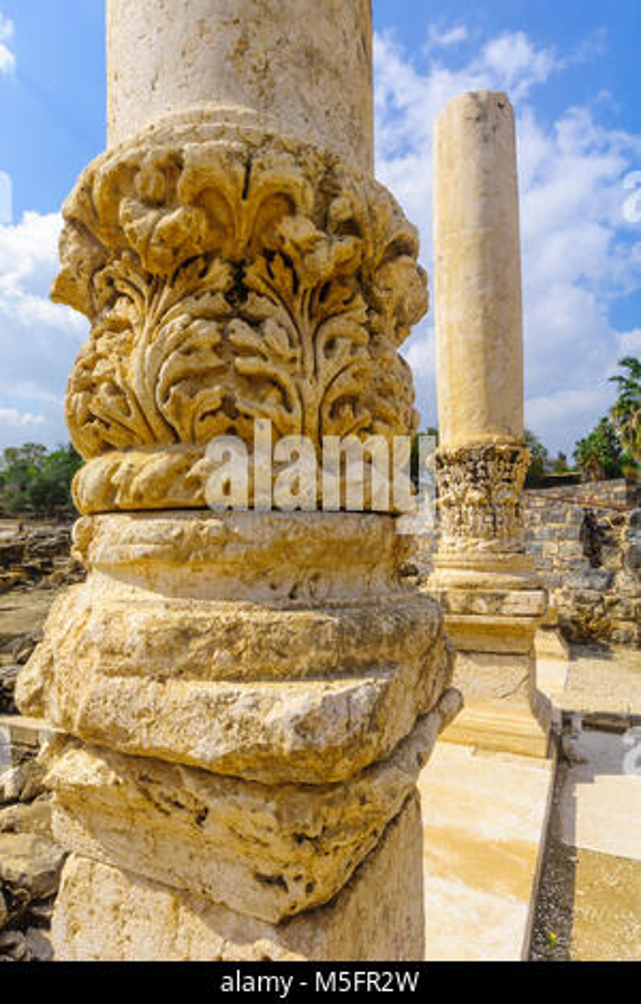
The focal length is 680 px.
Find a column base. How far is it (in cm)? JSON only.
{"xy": [238, 936], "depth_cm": 105.7}
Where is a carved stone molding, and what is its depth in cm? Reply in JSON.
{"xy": [229, 306], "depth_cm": 116.1}
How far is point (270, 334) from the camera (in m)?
1.148
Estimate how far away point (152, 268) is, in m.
1.179
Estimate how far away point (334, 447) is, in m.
1.215
